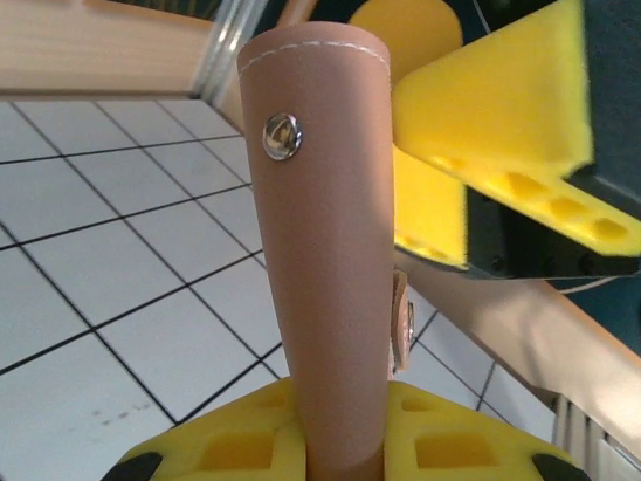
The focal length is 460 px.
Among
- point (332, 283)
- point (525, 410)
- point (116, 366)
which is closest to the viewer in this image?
point (332, 283)

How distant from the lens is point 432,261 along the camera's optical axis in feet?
0.574

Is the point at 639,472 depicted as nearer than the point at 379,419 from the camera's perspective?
No

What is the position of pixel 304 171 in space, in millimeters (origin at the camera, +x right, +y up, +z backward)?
(-2, 10, -65)

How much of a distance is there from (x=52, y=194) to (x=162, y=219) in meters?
0.103

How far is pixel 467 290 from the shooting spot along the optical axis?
0.670 meters

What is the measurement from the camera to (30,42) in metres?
0.524

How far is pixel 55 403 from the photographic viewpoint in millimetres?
307

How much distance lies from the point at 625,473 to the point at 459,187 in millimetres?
611

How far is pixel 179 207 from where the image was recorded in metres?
0.523

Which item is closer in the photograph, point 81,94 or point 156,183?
point 156,183

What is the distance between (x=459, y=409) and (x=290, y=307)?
35 millimetres

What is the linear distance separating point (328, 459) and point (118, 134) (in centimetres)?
58.3

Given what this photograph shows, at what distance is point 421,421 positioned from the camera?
0.240ft

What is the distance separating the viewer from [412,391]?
0.278ft

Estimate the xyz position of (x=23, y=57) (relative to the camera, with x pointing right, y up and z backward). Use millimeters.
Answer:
(-338, 208, -529)

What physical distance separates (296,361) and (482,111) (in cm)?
5.8

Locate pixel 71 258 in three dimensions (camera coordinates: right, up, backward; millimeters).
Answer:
(-213, -15, -399)

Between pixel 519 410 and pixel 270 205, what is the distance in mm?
596

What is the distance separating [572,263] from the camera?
14.6 cm

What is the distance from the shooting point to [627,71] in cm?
8.2

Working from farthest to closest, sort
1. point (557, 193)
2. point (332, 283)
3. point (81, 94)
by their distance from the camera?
point (81, 94)
point (557, 193)
point (332, 283)

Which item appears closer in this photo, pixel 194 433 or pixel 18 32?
pixel 194 433
